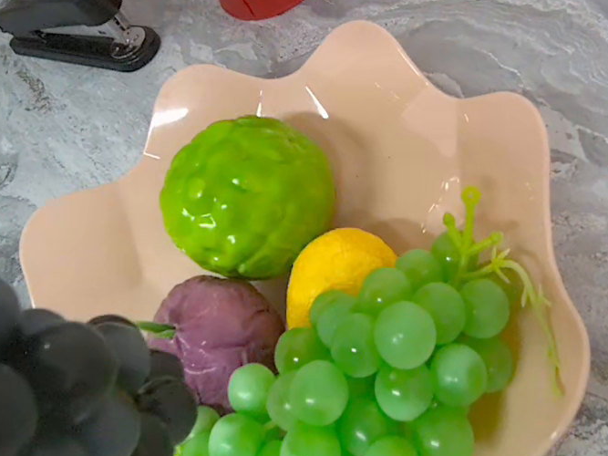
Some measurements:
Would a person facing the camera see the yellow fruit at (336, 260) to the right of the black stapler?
no
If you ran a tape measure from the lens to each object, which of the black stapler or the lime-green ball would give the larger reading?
the black stapler
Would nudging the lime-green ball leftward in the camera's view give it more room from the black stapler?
no
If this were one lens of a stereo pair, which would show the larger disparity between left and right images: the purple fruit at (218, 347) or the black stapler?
the purple fruit
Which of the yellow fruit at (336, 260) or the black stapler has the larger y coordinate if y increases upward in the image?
the black stapler
